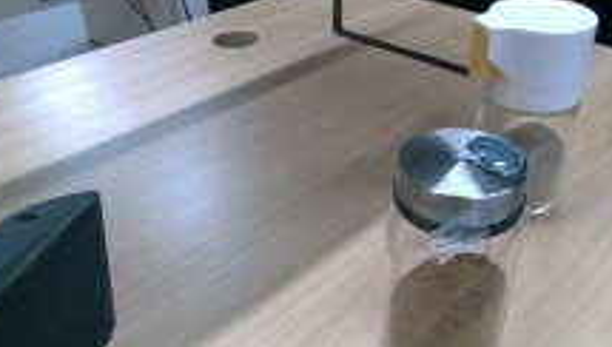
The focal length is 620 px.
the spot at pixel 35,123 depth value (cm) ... 58
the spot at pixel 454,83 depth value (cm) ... 63
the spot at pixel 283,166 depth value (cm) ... 49
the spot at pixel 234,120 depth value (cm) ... 57
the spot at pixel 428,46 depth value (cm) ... 72
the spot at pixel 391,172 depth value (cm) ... 48
